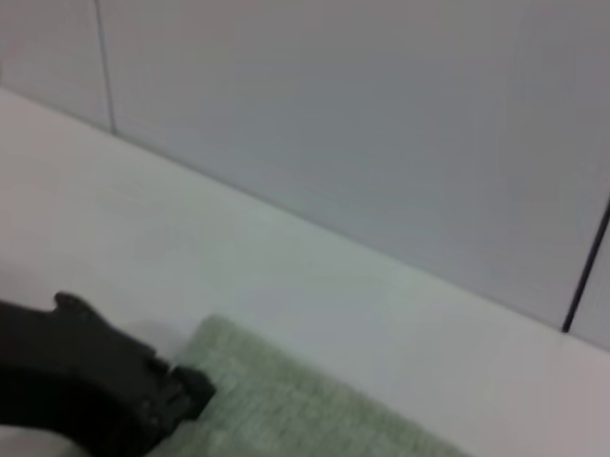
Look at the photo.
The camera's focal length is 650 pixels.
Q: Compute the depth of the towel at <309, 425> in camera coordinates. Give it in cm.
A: Approximately 30.5cm
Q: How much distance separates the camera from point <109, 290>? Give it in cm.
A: Approximately 37.5cm
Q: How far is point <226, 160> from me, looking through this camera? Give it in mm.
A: Approximately 472mm
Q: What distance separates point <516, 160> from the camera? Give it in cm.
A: Approximately 34.7cm
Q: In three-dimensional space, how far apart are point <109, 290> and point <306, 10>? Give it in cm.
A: Approximately 19.6cm
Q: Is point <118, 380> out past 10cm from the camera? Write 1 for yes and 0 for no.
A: 1
